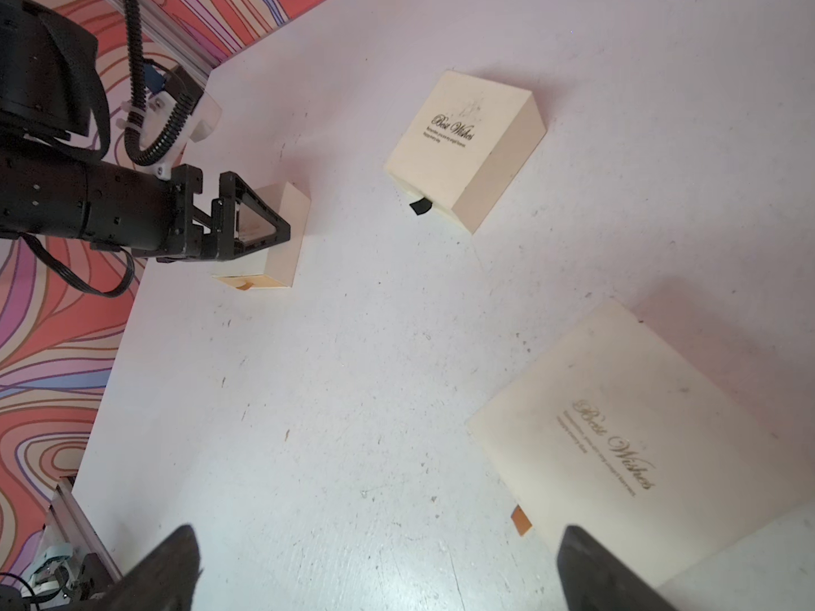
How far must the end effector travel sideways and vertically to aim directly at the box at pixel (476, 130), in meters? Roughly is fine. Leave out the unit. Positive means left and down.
[-0.06, -0.09]

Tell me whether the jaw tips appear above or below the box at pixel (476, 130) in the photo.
below

